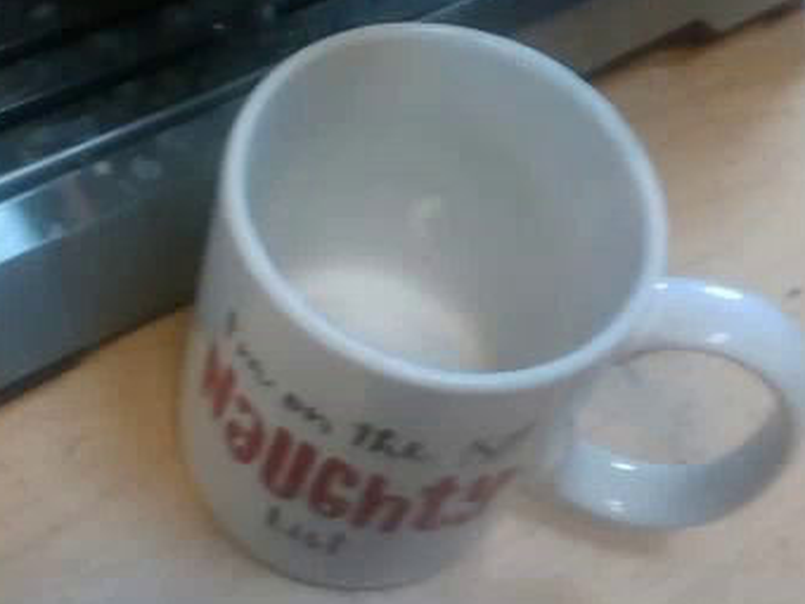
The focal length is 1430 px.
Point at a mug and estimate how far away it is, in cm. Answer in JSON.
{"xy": [417, 304], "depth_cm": 33.9}
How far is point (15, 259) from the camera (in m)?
0.284
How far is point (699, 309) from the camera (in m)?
0.265
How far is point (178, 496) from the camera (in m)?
0.315
